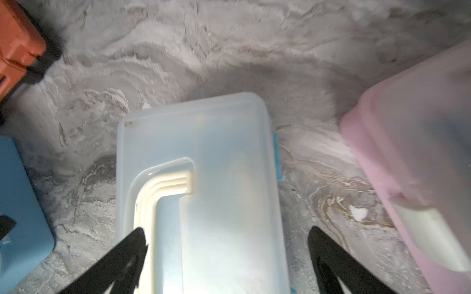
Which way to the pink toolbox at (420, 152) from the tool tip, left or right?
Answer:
Should be right.
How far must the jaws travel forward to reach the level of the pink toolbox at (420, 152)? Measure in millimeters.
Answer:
Approx. 64mm.
